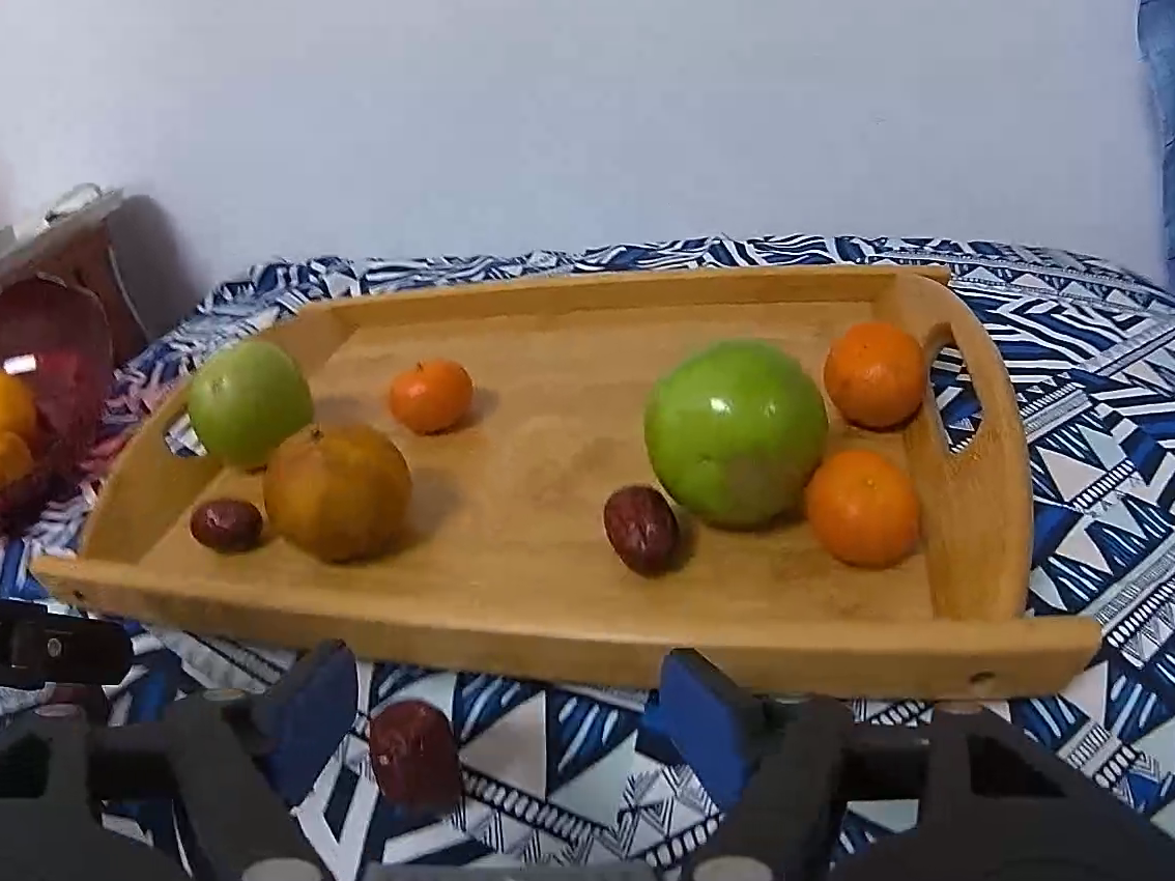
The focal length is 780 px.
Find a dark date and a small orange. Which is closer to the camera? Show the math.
Dark date: at (643, 532), depth ≈ 23.1 cm
Small orange: at (862, 499), depth ≈ 20.7 cm
Compare the depths: 20.7 < 23.1
Closer to the camera: small orange
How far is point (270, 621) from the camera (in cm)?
24.2
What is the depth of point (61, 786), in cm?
6.6
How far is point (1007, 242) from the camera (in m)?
0.503
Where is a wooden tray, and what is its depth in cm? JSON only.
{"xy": [506, 578], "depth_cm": 25.2}
